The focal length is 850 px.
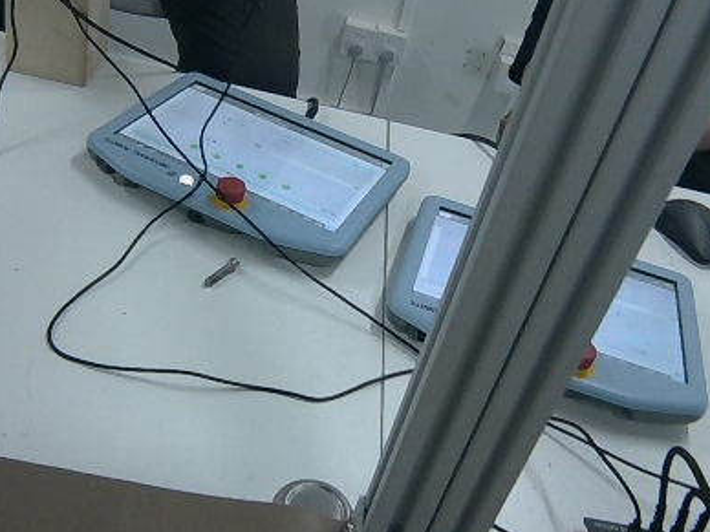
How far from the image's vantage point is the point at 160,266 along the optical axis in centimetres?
78.8

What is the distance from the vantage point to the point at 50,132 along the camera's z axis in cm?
91.1

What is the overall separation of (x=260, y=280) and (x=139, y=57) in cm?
43.7

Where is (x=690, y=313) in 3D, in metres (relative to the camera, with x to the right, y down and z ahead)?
(0.341, 0.048, 0.867)

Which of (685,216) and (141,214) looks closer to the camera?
(141,214)

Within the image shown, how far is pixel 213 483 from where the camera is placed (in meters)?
0.619

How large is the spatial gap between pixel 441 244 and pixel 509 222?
1.738 ft

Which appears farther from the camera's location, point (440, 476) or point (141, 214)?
point (141, 214)

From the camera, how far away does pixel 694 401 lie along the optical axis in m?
0.762

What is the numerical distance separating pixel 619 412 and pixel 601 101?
1.725 feet

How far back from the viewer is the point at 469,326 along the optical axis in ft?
1.210

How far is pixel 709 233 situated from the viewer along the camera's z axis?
3.351 feet

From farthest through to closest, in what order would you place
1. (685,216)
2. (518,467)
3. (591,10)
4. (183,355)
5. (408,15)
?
(408,15) → (685,216) → (183,355) → (518,467) → (591,10)

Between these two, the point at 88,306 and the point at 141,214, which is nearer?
the point at 88,306

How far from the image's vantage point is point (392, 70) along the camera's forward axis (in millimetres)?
2373

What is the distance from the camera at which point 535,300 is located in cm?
36.1

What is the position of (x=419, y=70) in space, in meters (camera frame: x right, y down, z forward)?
(0.183, -0.553, 2.386)

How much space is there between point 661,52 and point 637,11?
0.059 feet

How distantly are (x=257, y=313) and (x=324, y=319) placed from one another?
0.206 ft

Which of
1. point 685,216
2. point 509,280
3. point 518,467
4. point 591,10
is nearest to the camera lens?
point 591,10

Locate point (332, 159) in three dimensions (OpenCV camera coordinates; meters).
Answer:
(-0.026, -0.118, 0.943)

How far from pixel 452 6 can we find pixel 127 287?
1.745 metres

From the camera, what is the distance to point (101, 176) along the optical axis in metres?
0.872
